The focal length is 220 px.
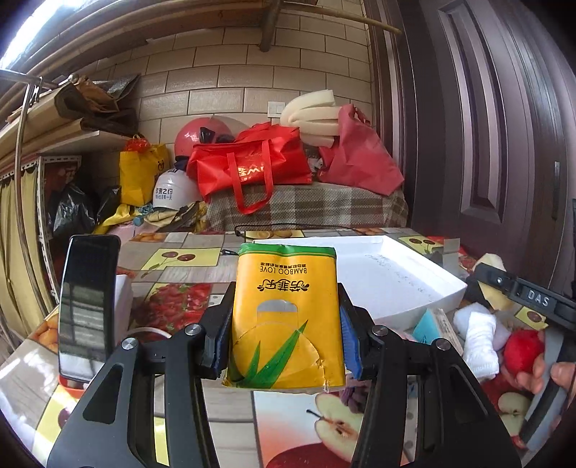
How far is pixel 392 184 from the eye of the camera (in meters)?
0.688

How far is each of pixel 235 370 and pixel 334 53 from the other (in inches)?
52.54

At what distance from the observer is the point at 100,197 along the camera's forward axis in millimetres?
662

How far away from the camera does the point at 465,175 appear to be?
631 mm

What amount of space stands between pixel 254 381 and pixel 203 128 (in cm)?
82.8

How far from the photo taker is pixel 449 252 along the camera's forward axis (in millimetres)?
361

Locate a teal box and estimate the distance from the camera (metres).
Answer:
(425, 324), 0.187 metres

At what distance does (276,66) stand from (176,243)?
3.113 feet

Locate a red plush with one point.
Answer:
(522, 351)

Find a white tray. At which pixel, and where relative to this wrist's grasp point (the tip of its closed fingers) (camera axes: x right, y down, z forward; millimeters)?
(396,284), offset (189, 48, 206)

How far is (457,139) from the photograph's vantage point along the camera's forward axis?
63.4cm

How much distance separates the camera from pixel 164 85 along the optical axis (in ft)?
2.588

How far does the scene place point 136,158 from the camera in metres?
0.642

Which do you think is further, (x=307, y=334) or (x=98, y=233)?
(x=98, y=233)

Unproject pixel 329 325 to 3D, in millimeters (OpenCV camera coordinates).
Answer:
(19, 39, 89)

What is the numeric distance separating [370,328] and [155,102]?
47.48 inches

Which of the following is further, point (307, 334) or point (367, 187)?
point (367, 187)

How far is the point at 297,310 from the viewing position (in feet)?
0.297

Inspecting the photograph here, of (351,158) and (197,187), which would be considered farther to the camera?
(197,187)

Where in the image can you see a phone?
[86, 306]

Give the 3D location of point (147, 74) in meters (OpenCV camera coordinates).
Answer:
(-0.703, -0.824, 0.745)

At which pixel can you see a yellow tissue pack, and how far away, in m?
[284, 320], 0.088 m
